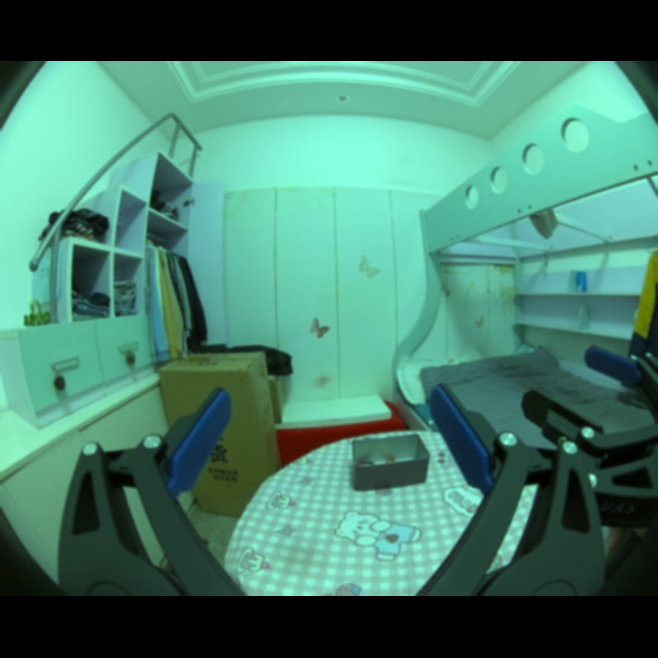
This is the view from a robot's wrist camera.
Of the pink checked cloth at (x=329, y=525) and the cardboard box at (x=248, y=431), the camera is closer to the pink checked cloth.
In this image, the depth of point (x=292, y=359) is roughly 162.3 cm.
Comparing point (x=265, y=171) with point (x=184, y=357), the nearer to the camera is point (x=184, y=357).
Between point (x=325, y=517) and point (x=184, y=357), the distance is 113.1 cm.
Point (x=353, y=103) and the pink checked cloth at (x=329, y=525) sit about 225.8 cm from each other.
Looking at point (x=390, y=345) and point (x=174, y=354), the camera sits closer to point (x=174, y=354).
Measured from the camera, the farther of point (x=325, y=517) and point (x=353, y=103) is point (x=353, y=103).
